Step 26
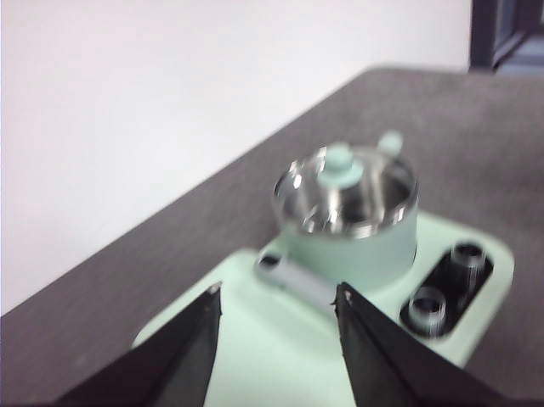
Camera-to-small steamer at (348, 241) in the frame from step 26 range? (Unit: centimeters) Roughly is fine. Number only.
37

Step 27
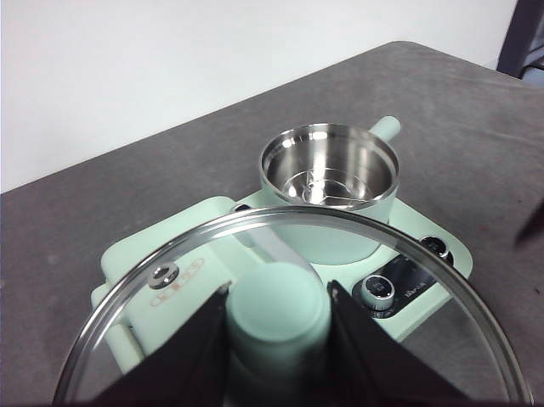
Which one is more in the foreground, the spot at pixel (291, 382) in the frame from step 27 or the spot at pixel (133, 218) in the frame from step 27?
spot at pixel (291, 382) in the frame from step 27

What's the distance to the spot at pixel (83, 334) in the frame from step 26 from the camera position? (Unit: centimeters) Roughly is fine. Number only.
54

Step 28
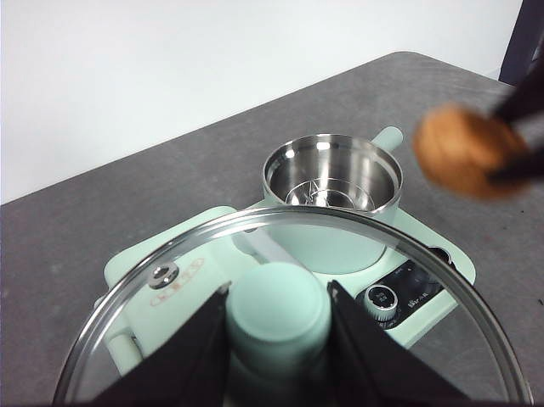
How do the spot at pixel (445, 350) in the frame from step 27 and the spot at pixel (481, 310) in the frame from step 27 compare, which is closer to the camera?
spot at pixel (481, 310) in the frame from step 27

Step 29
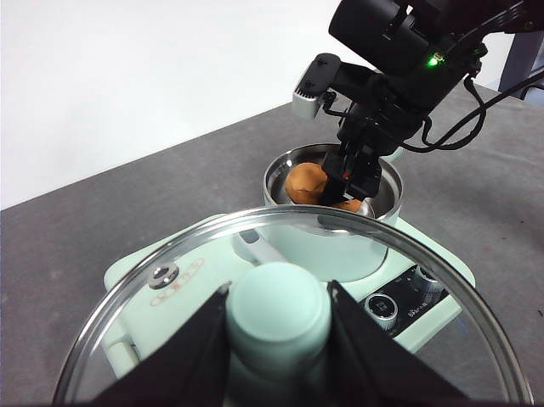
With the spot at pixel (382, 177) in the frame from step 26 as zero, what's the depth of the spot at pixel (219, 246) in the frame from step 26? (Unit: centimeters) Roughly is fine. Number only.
15

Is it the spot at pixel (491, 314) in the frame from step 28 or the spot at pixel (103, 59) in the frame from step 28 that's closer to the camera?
spot at pixel (491, 314) in the frame from step 28

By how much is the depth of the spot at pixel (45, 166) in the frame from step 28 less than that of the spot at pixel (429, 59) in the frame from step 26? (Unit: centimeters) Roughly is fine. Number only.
67

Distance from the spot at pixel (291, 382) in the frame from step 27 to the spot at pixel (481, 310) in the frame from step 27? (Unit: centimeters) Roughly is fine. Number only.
8

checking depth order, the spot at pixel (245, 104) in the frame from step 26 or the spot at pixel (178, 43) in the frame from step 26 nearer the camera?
spot at pixel (178, 43) in the frame from step 26

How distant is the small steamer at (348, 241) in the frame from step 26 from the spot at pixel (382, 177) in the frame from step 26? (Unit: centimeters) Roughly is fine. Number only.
13

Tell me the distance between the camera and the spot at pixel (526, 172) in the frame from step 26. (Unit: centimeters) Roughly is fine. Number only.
60

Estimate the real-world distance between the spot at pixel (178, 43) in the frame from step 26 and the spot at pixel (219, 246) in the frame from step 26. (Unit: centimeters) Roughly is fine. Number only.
37

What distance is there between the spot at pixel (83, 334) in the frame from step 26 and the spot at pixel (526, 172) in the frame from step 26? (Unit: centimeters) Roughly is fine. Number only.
69

